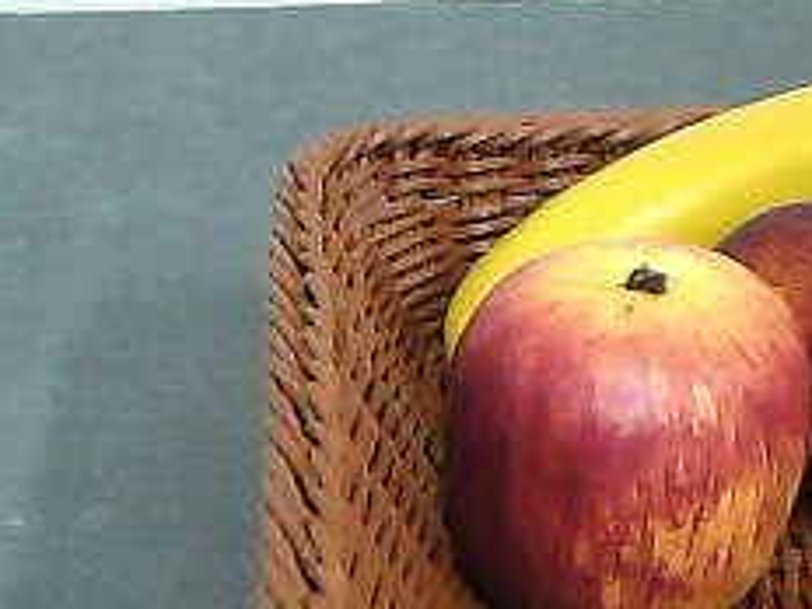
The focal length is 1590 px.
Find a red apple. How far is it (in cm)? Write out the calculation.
Location: (631, 390)
Endpoints: (446, 435), (810, 435)
Apparent span = 810 - 446 = 364 px
Real span ≈ 6.7 cm
Depth = focal length · real span / apparent span = 1590 · 6.7 / 364 = 29.3 cm
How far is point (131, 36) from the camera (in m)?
0.679
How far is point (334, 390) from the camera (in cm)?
29.3
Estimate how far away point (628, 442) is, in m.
0.278
